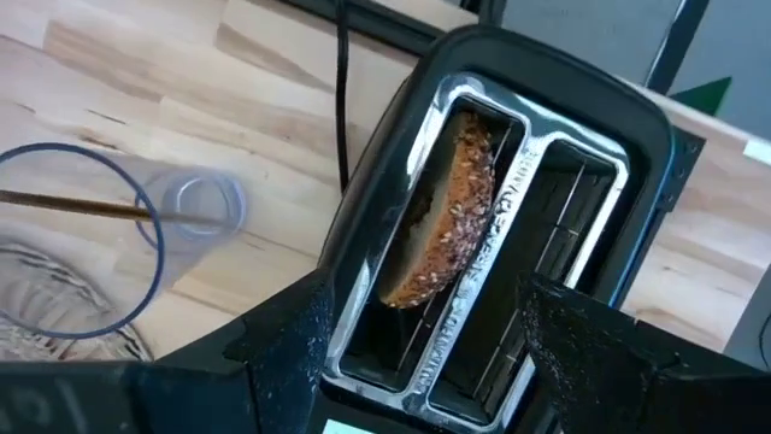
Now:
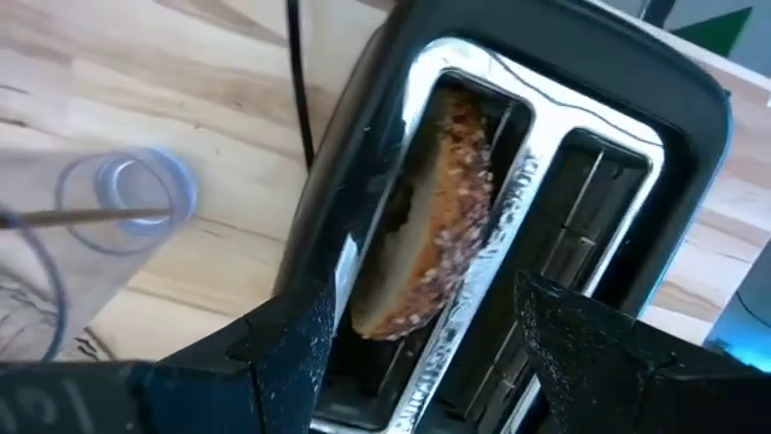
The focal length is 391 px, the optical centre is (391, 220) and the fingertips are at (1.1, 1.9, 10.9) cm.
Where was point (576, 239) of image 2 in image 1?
[565, 233]
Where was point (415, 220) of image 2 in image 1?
[435, 205]
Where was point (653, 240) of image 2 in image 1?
[621, 227]
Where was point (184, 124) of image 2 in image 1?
[242, 151]
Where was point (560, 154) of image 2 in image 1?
[550, 163]
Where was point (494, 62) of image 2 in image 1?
[497, 90]
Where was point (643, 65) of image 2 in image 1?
[604, 94]
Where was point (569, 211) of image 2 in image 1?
[560, 212]
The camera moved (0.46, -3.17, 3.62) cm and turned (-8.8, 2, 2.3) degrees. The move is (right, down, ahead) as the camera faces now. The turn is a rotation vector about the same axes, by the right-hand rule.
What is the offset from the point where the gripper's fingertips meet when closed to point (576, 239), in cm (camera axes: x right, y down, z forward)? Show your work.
In image 1: (565, 233)
Lens distortion: small
With the camera's turn undone = (565, 233) rotated by (8.8, -2, -2.3) degrees = (549, 166)
Disparity in y = 166 - 239 = -73 px
Pixels from centre = 166 - 220 = -54 px
Depth = (focal length × move down - pixels from centre × move ahead) / disparity = (391 × (-3.17) - (-54) × 3.62) / (-73) = (-1239.47 - (-195.48)) / (-73) = -1043.99 / (-73) = 14.3 cm
Right of the camera = (x - centre x) × depth / focal length = (576 - 391) × 14.3 / 391 = 6.8 cm
Down from the camera = (y - centre y) × depth / focal length = (239 - 220) × 14.3 / 391 = 0.7 cm
From the fingertips = (right, down, depth) - fingertips = (6.8, 0.7, 14.3) - (1.1, 1.9, 10.9) = (5.7, -1.2, 3.4) cm
Between the fingers? no
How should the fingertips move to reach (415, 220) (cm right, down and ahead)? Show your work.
In image 1: (435, 205)
Lens distortion: small
With the camera's turn undone = (435, 205) rotated by (8.8, -2, -2.3) degrees = (420, 143)
Disparity in y = 143 - 220 = -77 px
Pixels from centre = 143 - 220 = -77 px
Depth = (focal length × move down - pixels from centre × move ahead) / disparity = (391 × (-3.17) - (-77) × 3.62) / (-77) = (-1239.47 - (-278.74)) / (-77) = -960.73 / (-77) = 12.5 cm
Right of the camera = (x - centre x) × depth / focal length = (415 - 391) × 12.5 / 391 = 0.8 cm
Down from the camera = (y - centre y) × depth / focal length = (220 - 220) × 12.5 / 391 = 0.0 cm
From the fingertips = (right, down, depth) - fingertips = (0.8, 0.0, 12.5) - (1.1, 1.9, 10.9) = (-0.3, -1.9, 1.6) cm
Between the fingers? no
